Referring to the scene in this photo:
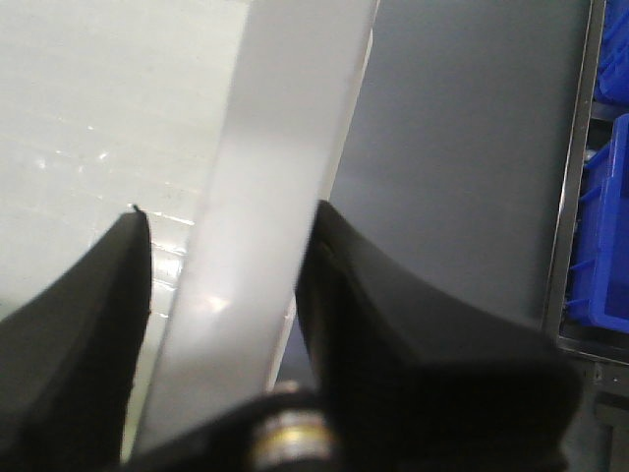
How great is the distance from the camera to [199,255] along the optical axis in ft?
0.288

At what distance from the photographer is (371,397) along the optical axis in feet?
0.234

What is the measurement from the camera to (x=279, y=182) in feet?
0.295

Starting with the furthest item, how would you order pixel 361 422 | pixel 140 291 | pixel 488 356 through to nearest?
pixel 140 291, pixel 361 422, pixel 488 356

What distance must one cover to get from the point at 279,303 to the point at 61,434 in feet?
0.127

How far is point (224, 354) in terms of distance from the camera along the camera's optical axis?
0.278 feet

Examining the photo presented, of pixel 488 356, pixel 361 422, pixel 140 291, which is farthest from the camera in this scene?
pixel 140 291

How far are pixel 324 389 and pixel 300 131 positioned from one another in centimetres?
5.2

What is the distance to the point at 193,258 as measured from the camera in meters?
0.088

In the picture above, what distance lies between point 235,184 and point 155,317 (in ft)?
0.701

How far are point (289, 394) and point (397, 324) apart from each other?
1.8cm

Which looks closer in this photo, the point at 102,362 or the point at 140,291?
the point at 102,362

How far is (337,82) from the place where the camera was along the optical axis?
86mm

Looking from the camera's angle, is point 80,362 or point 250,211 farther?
point 250,211

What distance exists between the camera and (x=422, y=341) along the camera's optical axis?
0.061m

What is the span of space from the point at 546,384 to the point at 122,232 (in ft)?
0.285

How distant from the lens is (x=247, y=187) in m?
0.089

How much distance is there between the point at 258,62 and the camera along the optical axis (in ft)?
0.280

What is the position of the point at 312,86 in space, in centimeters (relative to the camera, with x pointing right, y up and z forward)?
(0.0, 2.4, 8.7)

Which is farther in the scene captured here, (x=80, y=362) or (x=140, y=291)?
(x=140, y=291)

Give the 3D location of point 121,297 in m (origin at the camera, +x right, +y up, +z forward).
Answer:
(-0.035, -0.015, 0.091)

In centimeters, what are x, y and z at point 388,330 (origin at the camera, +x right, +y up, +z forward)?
(1.1, -1.5, 6.6)

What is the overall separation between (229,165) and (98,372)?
41 millimetres
